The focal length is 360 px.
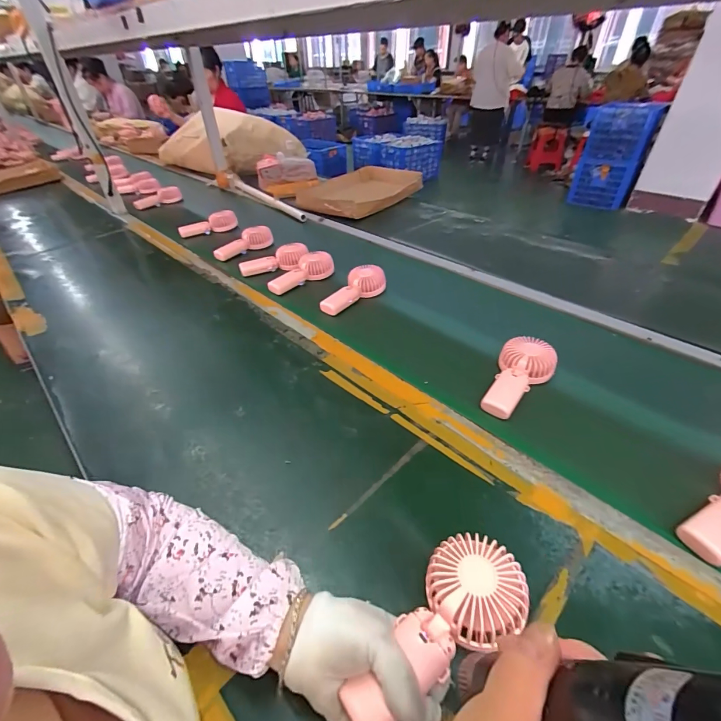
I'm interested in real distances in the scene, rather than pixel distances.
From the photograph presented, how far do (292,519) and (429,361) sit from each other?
369mm

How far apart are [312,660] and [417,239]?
3.550 ft

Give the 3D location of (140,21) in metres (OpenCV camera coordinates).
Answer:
(-0.392, -0.605, 0.637)

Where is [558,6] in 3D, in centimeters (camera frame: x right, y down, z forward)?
(30.9, -55.2, 55.6)

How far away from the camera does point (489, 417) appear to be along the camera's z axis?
0.553 m

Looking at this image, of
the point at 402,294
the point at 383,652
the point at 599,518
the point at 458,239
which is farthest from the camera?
the point at 458,239

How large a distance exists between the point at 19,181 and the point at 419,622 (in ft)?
7.605

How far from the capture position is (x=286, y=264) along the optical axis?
93.8 cm

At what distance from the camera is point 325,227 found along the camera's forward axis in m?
1.185

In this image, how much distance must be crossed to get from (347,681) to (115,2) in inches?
41.36

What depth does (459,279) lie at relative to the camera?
90.1 centimetres

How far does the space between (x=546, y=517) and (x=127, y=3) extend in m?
1.049

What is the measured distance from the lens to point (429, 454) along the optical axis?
1.625ft

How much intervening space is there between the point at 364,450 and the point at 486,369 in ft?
0.890

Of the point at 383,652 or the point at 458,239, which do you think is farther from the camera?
the point at 458,239

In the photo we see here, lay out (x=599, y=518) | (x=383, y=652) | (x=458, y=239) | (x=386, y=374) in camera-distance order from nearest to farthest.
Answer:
(x=383, y=652) → (x=599, y=518) → (x=386, y=374) → (x=458, y=239)

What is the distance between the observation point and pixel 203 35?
971mm

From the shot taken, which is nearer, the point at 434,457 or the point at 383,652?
the point at 383,652

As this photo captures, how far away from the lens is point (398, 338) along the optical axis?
2.398 feet

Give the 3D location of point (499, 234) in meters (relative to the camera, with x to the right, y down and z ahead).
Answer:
(0.421, -0.382, 1.078)

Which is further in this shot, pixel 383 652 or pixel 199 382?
pixel 199 382

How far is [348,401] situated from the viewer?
577 mm

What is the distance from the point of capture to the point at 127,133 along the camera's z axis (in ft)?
7.024
